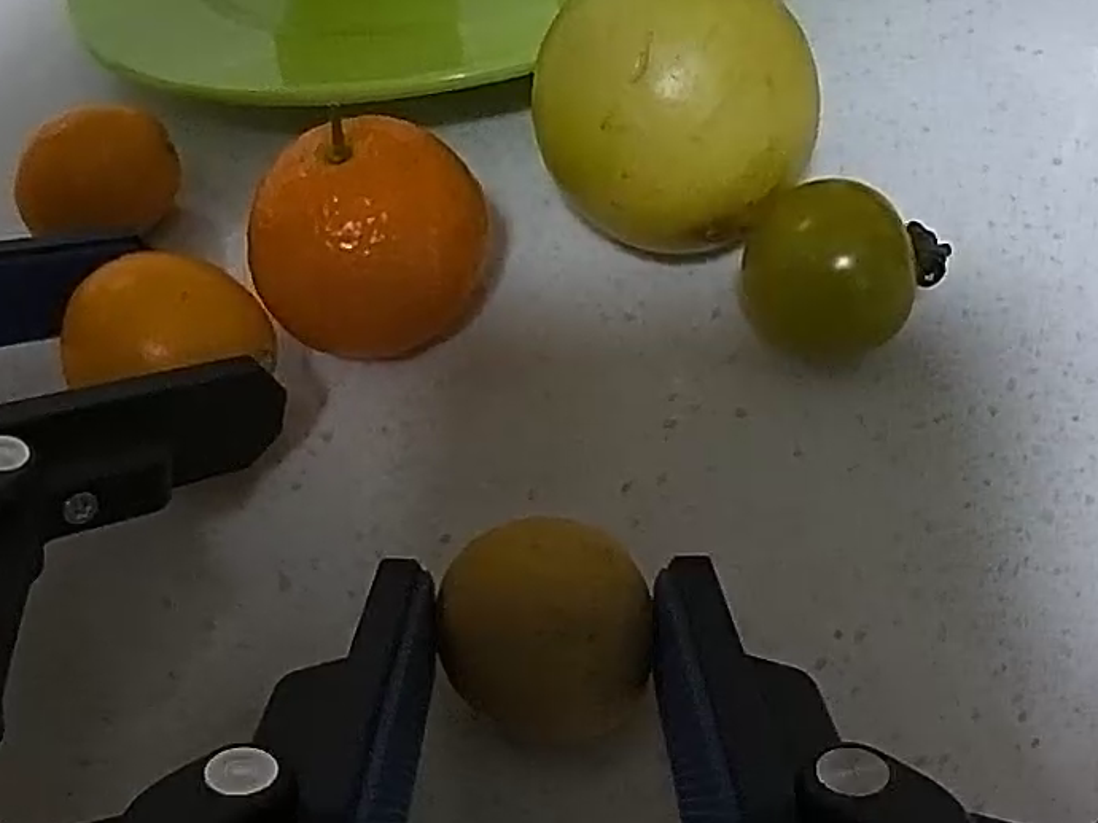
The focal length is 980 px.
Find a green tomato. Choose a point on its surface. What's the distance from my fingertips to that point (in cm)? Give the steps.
Where the fingertips would meet: at (552, 590), depth ≈ 12.9 cm
Green tomato: at (833, 265), depth ≈ 14.1 cm
Forward = object depth − fingertip depth = 14.1 − 12.9 = 1.2 cm
Right of the fingertips ≈ 4.2 cm
Down from the fingertips ≈ -4.5 cm
Straight-line distance = √(forward² + right² + down²) = √(1.2² + 4.2² + (-4.5)²) = 6.3 cm
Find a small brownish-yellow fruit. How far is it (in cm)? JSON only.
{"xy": [541, 602], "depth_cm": 11.0}
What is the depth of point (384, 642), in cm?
10.0
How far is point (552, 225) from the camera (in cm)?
18.2
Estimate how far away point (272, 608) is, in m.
0.140
